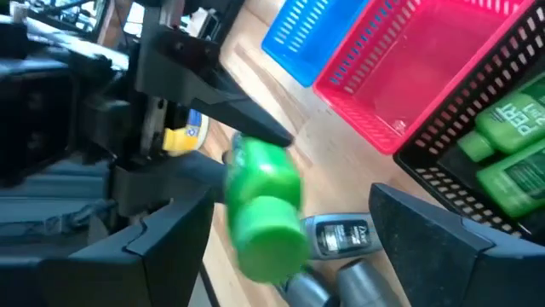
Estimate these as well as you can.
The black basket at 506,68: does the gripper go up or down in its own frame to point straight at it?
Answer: up
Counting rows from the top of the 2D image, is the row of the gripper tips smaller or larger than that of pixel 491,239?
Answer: smaller
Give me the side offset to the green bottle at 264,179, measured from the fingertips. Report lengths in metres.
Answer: 0.013 m left
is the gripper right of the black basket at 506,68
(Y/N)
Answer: N
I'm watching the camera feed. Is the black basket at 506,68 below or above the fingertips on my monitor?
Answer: above
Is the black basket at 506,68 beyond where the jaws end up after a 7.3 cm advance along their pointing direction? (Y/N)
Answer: Y
